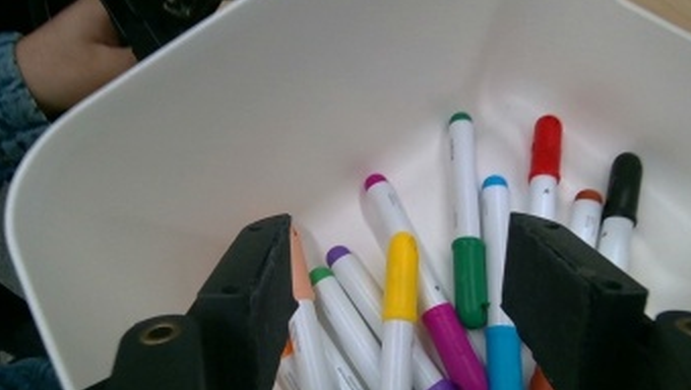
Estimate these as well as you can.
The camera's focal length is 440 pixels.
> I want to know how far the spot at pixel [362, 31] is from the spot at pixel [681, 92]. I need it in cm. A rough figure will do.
The distance is about 16 cm.
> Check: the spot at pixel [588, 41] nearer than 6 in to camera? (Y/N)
N
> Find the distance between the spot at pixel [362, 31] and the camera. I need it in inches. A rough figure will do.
8 in.
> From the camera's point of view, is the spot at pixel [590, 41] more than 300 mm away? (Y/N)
N
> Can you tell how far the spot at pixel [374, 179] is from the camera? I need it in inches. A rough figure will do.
It's 10 in away.
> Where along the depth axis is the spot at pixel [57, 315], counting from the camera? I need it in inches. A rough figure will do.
Estimated at 4 in.
